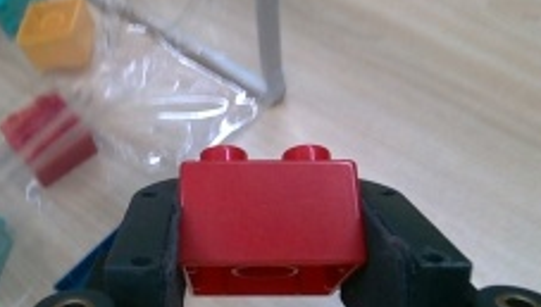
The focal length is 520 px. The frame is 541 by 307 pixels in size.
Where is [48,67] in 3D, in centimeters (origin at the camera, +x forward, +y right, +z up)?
(26.8, -11.8, 4.6)

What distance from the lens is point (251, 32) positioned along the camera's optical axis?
11.57 inches

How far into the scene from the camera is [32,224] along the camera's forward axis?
0.732 feet

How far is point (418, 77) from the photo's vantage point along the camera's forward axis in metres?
0.276

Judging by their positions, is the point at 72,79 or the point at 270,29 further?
the point at 72,79

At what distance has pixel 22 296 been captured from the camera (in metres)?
0.204

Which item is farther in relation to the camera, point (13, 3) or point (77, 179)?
point (13, 3)

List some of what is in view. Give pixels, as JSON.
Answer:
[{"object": "red brick", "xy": [270, 222]}]

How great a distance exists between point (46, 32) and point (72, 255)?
0.119m

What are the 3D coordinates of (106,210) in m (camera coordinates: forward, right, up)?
(0.228, -0.075, -0.026)

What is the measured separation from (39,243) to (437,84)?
8.16 inches

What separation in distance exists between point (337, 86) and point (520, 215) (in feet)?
0.338

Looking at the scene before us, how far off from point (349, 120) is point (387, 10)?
8.3 cm

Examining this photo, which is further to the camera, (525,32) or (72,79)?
(525,32)

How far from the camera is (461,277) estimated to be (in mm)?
71

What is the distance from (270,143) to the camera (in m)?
0.250

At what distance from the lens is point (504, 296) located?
0.232 ft

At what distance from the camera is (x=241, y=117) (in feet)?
0.850
